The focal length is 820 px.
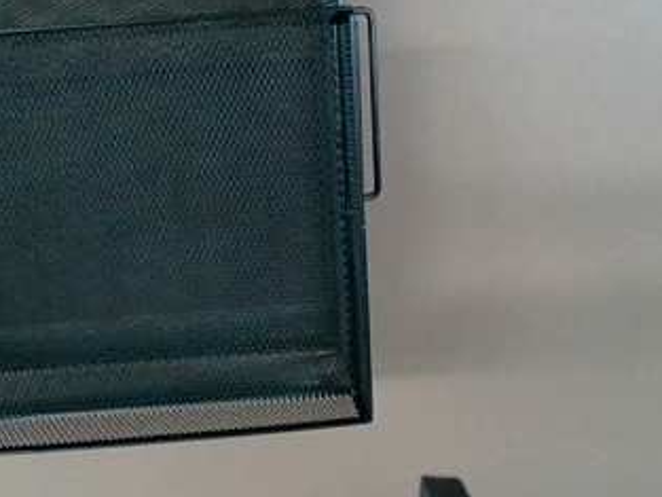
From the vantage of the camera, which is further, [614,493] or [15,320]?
[614,493]

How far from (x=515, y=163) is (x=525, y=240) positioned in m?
0.052

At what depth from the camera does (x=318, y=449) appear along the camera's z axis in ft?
1.898

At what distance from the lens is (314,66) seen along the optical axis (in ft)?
1.403

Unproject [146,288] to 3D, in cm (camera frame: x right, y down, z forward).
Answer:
(-11.8, 2.6, 51.7)

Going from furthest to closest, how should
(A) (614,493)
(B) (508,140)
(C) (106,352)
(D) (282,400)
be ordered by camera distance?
(A) (614,493)
(B) (508,140)
(C) (106,352)
(D) (282,400)

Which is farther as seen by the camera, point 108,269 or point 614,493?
point 614,493

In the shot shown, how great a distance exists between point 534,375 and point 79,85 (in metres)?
0.358

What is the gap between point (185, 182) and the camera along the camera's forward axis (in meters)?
0.506

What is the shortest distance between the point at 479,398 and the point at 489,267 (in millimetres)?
93

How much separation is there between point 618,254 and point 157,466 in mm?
343

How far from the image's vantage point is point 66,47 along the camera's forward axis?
1.488 ft

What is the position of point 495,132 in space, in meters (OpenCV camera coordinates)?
(0.105, -0.075, 0.535)

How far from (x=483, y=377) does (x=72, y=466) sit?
0.289 metres

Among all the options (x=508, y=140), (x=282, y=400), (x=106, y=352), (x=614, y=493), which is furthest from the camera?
(x=614, y=493)

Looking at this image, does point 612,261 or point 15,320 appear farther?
point 612,261

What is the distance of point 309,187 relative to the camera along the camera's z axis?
51.4 centimetres

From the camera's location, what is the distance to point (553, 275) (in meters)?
0.565

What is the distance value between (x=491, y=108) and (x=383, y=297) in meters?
0.141

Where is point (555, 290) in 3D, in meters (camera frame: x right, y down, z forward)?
(0.148, 0.027, 0.568)

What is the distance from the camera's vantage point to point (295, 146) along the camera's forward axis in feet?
1.652

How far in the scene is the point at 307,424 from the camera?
15.95 inches

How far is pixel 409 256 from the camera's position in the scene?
1.804ft
